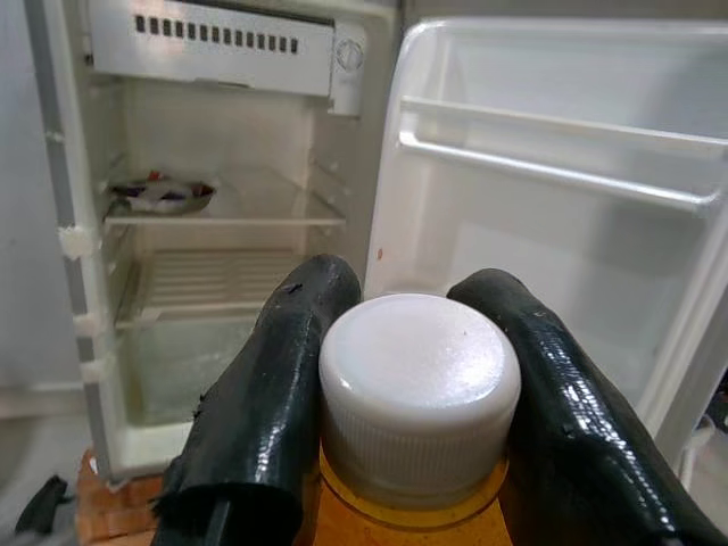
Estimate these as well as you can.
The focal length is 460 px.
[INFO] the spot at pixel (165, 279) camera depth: 83.8cm.
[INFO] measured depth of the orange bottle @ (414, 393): 5.9cm.
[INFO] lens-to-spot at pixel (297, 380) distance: 6.1cm.
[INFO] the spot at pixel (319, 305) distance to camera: 7.6cm.
